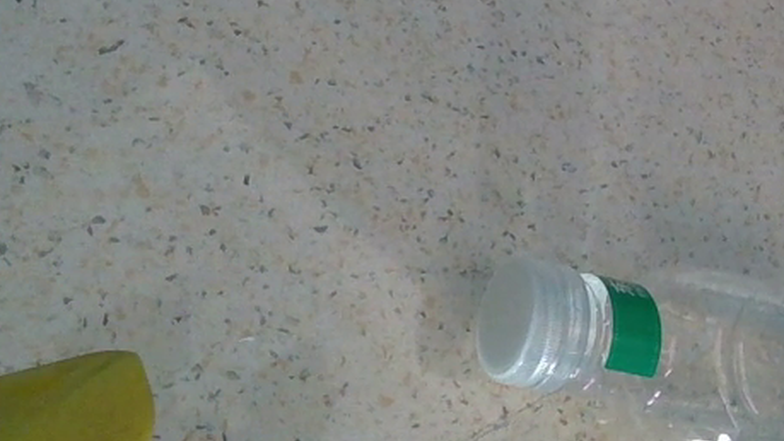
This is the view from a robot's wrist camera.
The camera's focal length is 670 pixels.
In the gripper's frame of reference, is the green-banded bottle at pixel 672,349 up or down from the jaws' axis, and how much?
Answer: 0.079 m down
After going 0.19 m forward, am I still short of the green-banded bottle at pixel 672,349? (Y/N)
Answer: N
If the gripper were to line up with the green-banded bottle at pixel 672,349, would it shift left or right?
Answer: right
